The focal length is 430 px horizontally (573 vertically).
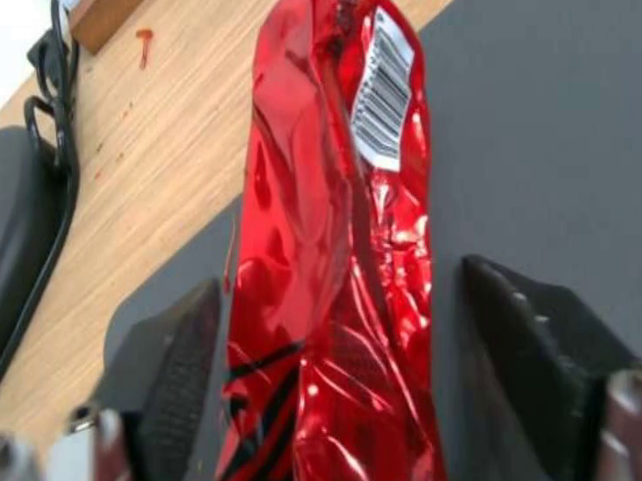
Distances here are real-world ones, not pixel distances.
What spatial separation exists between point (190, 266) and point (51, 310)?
11.0 cm

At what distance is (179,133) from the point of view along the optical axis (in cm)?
25.7

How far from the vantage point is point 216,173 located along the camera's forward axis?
229 mm

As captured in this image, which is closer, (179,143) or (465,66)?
(465,66)

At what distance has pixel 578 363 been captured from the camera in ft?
0.300

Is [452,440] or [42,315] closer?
[452,440]

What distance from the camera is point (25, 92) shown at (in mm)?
340

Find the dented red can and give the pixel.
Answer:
(333,291)

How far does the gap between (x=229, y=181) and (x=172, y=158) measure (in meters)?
0.052

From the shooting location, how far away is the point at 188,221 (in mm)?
226

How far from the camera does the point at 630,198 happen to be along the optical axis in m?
0.131

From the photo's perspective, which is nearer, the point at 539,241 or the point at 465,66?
the point at 539,241

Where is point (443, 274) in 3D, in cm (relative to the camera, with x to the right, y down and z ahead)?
(4.2, 0.9, 14.9)

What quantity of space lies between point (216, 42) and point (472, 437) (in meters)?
0.227

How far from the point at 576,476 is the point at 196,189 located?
196mm

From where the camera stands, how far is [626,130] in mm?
138

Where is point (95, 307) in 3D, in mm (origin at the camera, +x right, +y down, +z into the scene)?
(-129, 29, 237)

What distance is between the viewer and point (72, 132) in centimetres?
31.1
